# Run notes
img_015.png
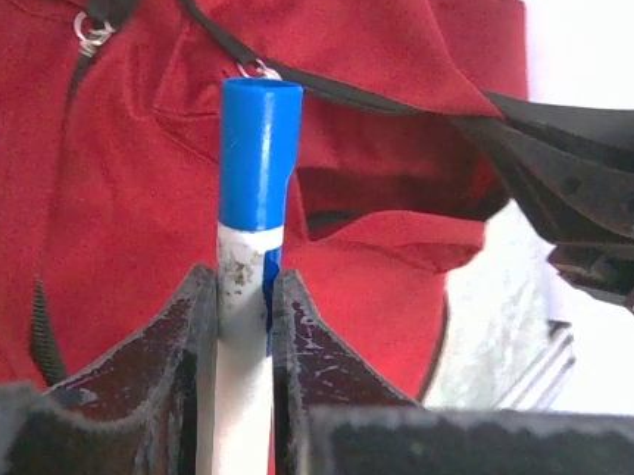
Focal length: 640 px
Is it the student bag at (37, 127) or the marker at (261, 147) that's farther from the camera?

I'd go with the student bag.

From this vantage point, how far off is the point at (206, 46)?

I'd estimate 248 millimetres.

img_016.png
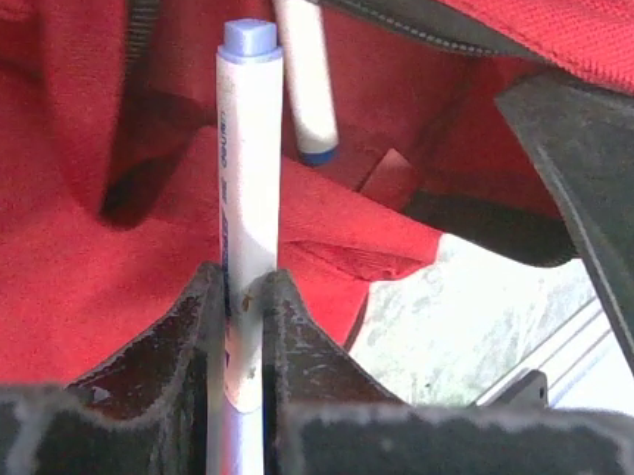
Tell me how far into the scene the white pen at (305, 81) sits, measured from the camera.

Estimated at 209 millimetres.

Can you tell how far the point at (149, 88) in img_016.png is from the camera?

Looks like 210 millimetres.

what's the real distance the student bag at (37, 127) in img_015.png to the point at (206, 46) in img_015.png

My estimate is 74 millimetres.

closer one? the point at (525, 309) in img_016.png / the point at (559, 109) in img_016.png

Closer: the point at (559, 109) in img_016.png

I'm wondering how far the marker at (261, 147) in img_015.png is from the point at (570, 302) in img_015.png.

756 millimetres or so.

